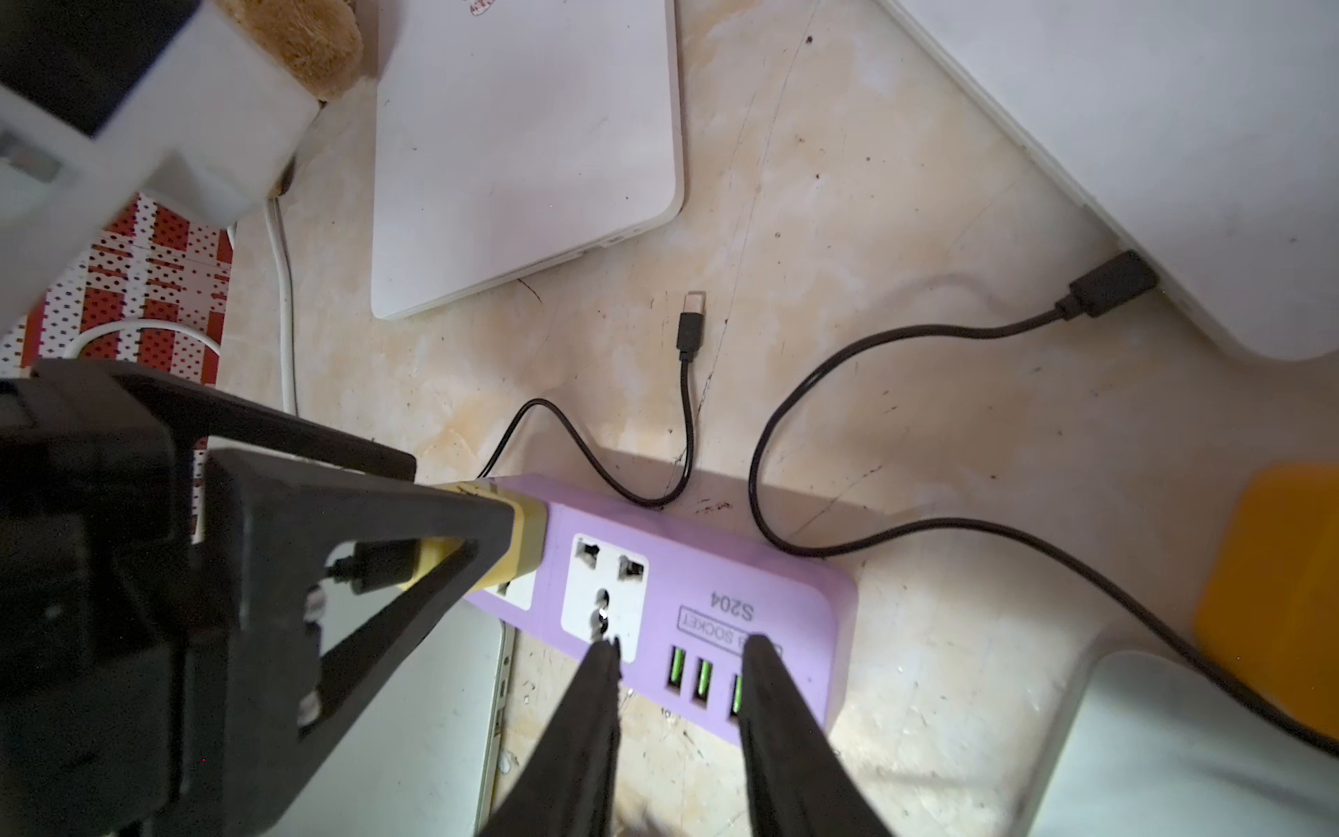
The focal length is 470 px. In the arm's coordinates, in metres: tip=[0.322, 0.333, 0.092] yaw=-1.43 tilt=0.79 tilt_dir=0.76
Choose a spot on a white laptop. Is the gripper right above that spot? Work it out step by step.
White laptop: at (527, 94)
Going straight down, the gripper lands at: (762, 621)
Offset right in the image ≈ -0.116 m
Offset up in the image ≈ 0.213 m
Image right, in the arm's axes = (cos(yaw), sin(yaw)) = (cos(-1.43), sin(-1.43)) = (0.140, -0.990)
Image up, in the arm's axes = (-sin(yaw), cos(yaw)) = (0.990, 0.140)
Move = offset right * image right + offset up * image up = -0.116 * (0.140, -0.990) + 0.213 * (0.990, 0.140) = (0.195, 0.145) m
Target = tip + move = (0.322, 0.333) + (0.195, 0.145) = (0.517, 0.478) m
Distance to move = sqrt(0.195^2 + 0.145^2) = 0.243 m
Lined up (within 0.02 m)? 0.243 >= 0.02, so no
